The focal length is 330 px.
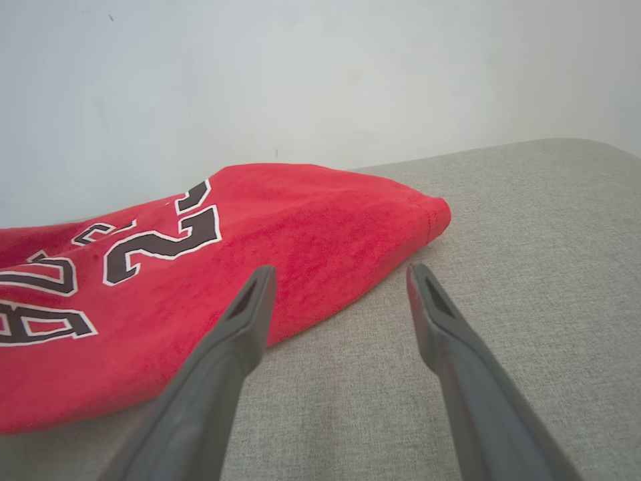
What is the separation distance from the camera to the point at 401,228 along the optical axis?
0.690ft

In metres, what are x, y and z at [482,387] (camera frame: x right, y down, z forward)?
(0.034, 0.031, 0.063)

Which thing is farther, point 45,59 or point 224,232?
point 45,59

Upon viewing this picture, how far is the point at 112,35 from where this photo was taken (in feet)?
1.791

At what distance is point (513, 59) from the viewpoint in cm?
50.4

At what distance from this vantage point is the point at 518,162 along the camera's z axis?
1.165 feet

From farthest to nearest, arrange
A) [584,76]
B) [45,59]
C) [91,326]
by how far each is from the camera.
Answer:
1. [45,59]
2. [584,76]
3. [91,326]

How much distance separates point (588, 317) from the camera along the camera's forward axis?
16.7 centimetres

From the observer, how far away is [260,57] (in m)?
0.544

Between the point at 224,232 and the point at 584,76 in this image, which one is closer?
the point at 224,232

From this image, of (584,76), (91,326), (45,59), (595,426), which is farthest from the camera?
(45,59)

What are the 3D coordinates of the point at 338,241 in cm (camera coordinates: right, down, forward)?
(1.3, 0.1, 21.0)

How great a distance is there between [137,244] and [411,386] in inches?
8.07

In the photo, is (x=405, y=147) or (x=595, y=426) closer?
(x=595, y=426)

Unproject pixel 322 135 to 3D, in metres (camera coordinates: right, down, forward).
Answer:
(0.007, -0.184, 0.591)

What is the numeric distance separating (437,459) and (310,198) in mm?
170

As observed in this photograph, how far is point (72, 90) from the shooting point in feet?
1.939

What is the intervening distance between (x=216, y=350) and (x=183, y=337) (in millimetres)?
123

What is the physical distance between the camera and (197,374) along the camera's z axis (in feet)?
0.233

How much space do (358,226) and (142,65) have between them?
0.541 metres

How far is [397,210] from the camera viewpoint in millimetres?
214

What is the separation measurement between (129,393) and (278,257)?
4.35 inches

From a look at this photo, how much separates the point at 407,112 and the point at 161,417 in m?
0.586
